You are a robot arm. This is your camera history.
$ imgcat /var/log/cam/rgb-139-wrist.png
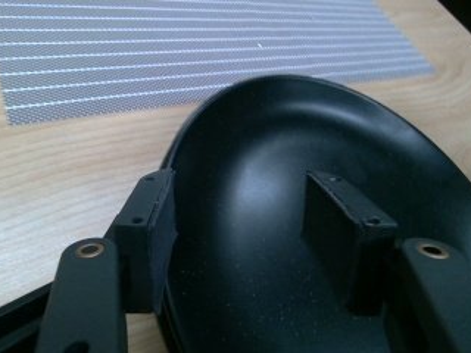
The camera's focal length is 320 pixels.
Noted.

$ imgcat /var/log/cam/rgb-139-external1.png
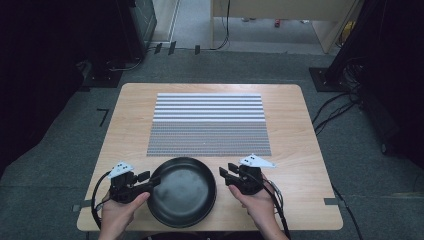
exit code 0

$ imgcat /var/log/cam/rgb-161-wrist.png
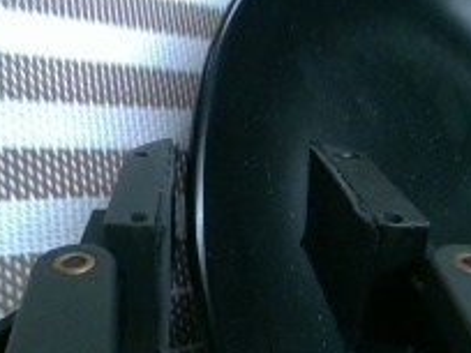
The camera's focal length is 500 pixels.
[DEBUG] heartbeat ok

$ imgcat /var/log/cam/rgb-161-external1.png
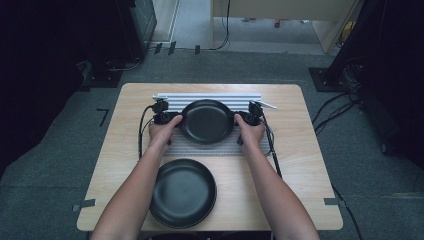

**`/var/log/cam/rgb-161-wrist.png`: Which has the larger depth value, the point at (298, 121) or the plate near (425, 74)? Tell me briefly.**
The plate near (425, 74), I'd say.

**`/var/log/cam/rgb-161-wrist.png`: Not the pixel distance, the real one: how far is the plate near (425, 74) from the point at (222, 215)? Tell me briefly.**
Approximately 124 mm.

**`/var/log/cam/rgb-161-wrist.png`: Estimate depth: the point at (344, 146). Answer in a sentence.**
Its depth is about 159 mm.

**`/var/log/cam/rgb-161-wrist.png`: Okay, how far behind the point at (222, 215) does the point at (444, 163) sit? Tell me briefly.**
by 86 mm

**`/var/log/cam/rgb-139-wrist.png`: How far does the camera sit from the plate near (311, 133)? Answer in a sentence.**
It's 215 mm away.

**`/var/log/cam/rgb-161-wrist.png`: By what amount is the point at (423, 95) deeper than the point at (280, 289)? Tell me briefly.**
Close to 73 mm.

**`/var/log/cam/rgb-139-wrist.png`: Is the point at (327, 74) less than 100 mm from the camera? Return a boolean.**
False

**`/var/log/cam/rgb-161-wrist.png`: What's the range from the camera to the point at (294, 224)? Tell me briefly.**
129 mm, roughly.

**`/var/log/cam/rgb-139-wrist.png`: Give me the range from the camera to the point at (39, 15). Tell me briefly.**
Depth: 210 mm.

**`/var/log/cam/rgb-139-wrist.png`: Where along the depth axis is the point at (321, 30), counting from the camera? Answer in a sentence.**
It's about 348 mm away.

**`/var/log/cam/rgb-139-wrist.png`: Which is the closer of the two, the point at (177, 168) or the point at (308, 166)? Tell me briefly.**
the point at (177, 168)

